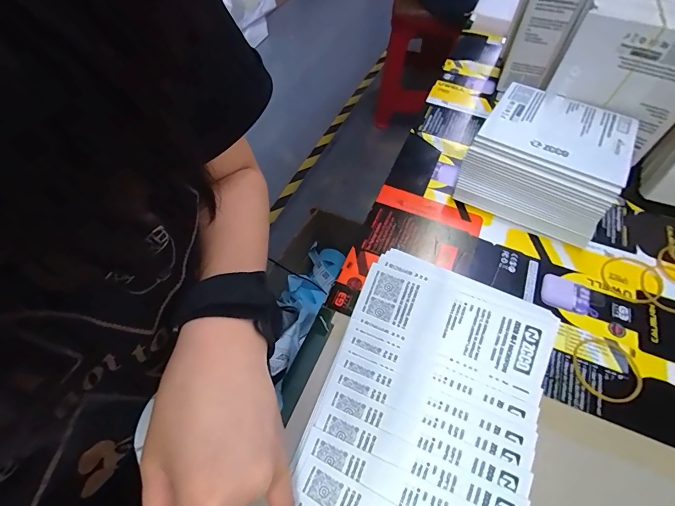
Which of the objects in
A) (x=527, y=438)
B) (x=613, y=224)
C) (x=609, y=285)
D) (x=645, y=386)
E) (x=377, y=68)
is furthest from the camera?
(x=377, y=68)

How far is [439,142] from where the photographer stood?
402 mm

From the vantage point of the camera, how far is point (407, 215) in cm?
34.3

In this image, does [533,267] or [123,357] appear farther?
[533,267]

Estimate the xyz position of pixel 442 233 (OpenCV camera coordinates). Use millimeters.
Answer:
(96, -18, 335)

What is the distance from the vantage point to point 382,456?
20.6 centimetres

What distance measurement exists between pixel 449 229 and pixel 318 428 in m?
0.210

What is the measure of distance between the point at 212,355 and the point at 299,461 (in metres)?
0.084

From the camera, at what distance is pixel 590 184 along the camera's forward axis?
0.295 meters

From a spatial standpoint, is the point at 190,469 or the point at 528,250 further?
the point at 528,250

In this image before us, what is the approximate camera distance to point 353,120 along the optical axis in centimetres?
168.4

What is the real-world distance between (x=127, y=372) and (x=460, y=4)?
1.451 meters

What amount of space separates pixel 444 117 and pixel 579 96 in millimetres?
134

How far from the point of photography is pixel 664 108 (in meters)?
0.335

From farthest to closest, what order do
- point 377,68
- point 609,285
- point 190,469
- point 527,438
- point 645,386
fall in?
point 377,68, point 609,285, point 645,386, point 527,438, point 190,469

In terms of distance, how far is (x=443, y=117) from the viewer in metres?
0.437

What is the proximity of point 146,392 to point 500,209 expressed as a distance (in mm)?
320

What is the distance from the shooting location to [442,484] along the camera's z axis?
0.199 metres

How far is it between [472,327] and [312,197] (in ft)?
4.447

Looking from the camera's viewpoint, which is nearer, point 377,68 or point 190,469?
point 190,469

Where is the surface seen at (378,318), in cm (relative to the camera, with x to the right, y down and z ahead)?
(2.7, 4.3, 24.1)

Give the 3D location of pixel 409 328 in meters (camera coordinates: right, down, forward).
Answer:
(0.047, 0.049, 0.237)

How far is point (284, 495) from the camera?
191mm
